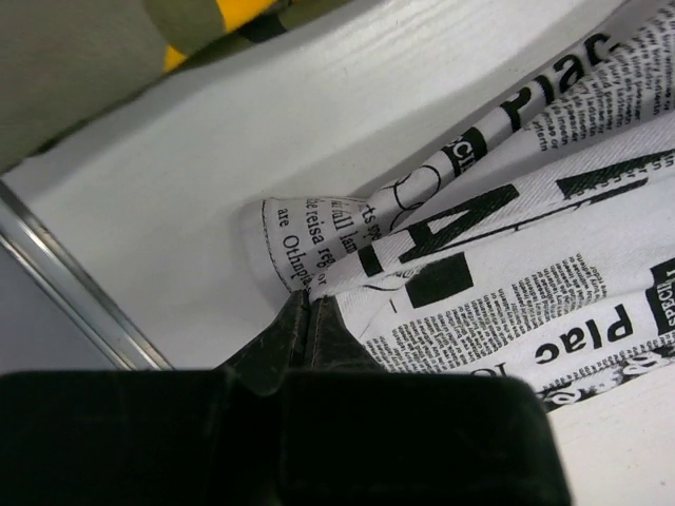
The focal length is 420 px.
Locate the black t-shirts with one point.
I'd need a view that shows the black t-shirts, and this one doesn't.

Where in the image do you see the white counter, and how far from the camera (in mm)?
(201, 179), 186 mm

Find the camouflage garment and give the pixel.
(96, 54)

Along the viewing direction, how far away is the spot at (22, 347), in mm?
It's 208 mm away.

